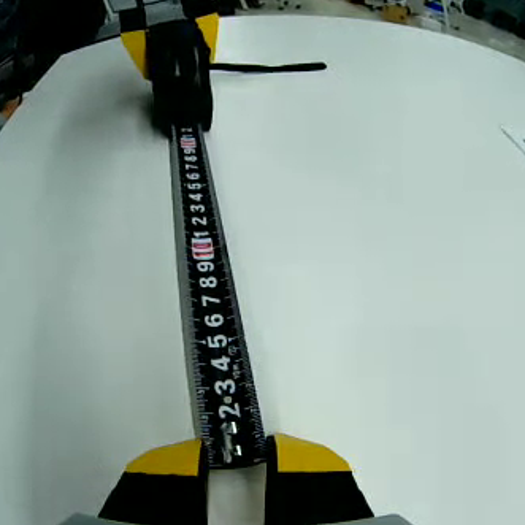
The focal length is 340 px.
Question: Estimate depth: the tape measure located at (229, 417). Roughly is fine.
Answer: Maybe 0.12 m.

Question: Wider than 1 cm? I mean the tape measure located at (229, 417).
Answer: yes

